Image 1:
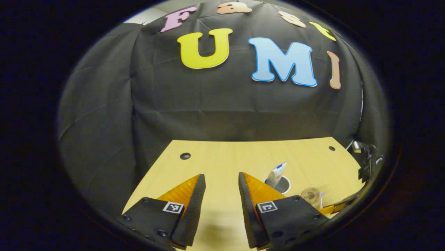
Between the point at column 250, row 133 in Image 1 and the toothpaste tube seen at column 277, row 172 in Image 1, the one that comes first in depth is the toothpaste tube seen at column 277, row 172 in Image 1.
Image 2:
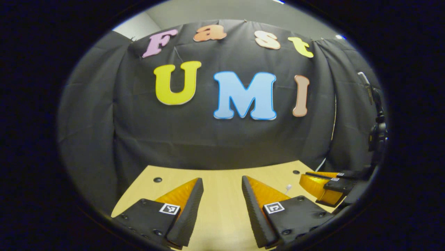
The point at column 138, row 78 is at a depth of 543 mm.
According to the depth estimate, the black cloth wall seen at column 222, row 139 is 683 mm from the camera.
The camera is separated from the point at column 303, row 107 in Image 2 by 610 mm.
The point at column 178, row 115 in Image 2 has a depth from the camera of 636 mm.
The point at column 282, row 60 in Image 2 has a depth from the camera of 511 mm.
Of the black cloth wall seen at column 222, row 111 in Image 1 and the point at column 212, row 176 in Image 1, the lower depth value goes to the point at column 212, row 176 in Image 1.
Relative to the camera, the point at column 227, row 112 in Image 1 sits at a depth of 649 mm.
